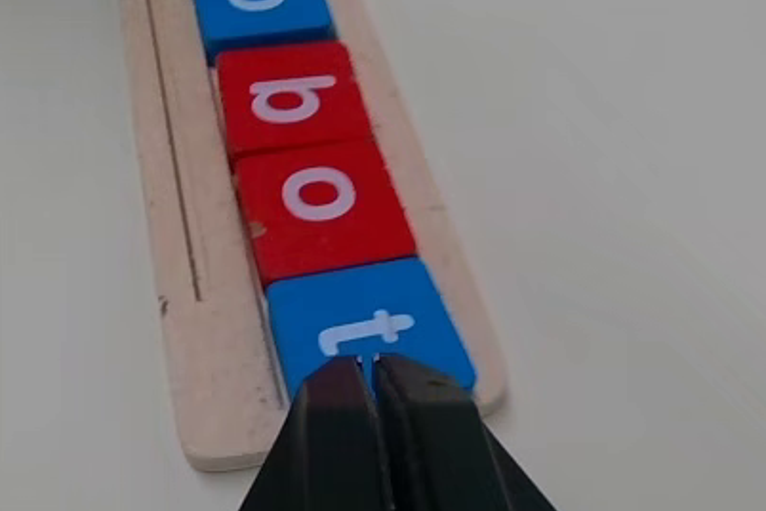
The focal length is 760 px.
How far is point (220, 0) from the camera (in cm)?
18.6
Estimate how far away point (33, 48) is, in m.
0.191
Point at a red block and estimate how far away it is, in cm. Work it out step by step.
Position in the image: (322, 210)
Edge pixels: (246, 224), (395, 192)
Span in pixels = sqrt((395 - 246)^2 + (224 - 192)^2) = 152 px
True span ≈ 3.3 cm
Depth = focal length * true span / span in pixels = 760 * 3.3 / 152 = 16.5 cm
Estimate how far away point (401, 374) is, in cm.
8.5
